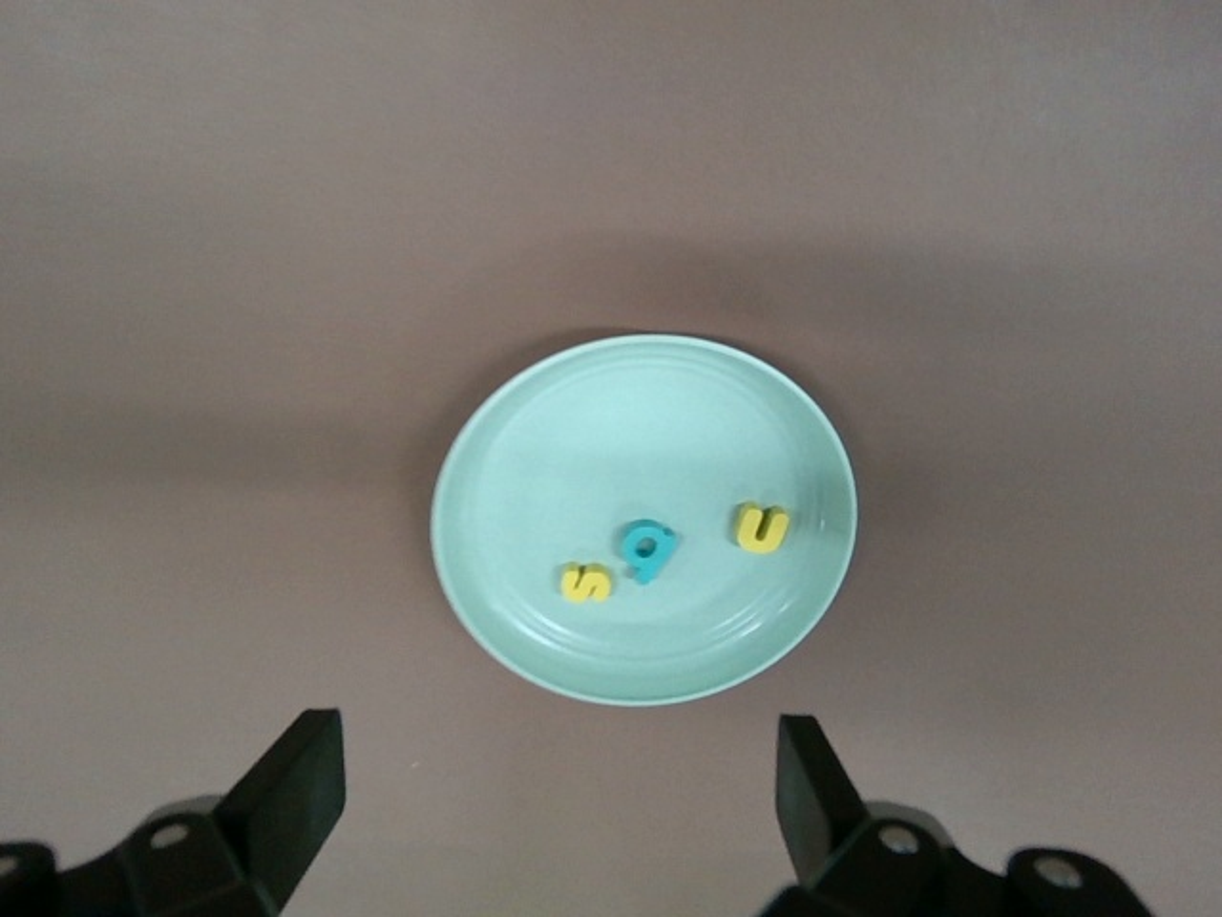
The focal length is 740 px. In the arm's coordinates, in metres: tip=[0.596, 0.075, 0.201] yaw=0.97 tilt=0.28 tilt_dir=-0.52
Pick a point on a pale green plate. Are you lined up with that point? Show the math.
Pale green plate: pixel (518, 461)
Where the gripper would land: (577, 429)
Offset right in the image ≈ -0.028 m
Offset up in the image ≈ -0.014 m
Image right, in the arm's axes = (cos(yaw), sin(yaw)) = (cos(0.97), sin(0.97)) = (0.565, 0.825)
Image up, in the arm's axes = (-sin(yaw), cos(yaw)) = (-0.825, 0.565)
Move = offset right * image right + offset up * image up = -0.028 * (0.565, 0.825) + (-0.014) * (-0.825, 0.565) = (-0.004, -0.031) m
Goal = tip + move = (0.596, 0.075) + (-0.004, -0.031) = (0.592, 0.044) m
Length of the move = sqrt((-0.004)^2 + (-0.031)^2) = 0.031 m
Lined up (within 0.02 m)? 0.031 >= 0.02, so no
